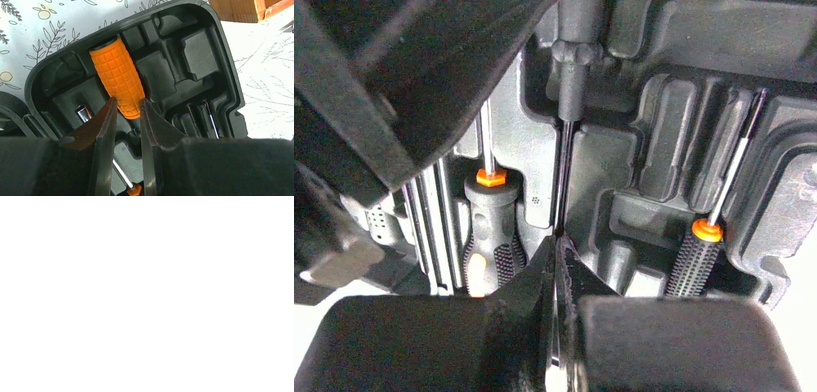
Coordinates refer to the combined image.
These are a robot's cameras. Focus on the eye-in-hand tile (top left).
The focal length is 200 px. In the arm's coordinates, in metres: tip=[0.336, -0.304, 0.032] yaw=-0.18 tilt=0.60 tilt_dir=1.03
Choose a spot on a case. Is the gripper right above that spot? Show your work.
Case: at (200, 51)
Where the gripper would land: (127, 102)
Offset right in the image: about 0.055 m
Offset up in the image: about 0.037 m
Image right, in the arm's axes = (cos(yaw), sin(yaw)) = (cos(-0.18), sin(-0.18)) = (0.984, -0.179)
Image up, in the arm's axes = (-sin(yaw), cos(yaw)) = (0.179, 0.984)
Move = offset right * image right + offset up * image up = 0.055 * (0.984, -0.179) + 0.037 * (0.179, 0.984) = (0.061, 0.027) m
Target = tip + move = (0.336, -0.304) + (0.061, 0.027) = (0.397, -0.277) m
Length of the move = sqrt(0.061^2 + 0.027^2) = 0.067 m
Lined up (within 0.02 m)? 0.067 >= 0.02, so no
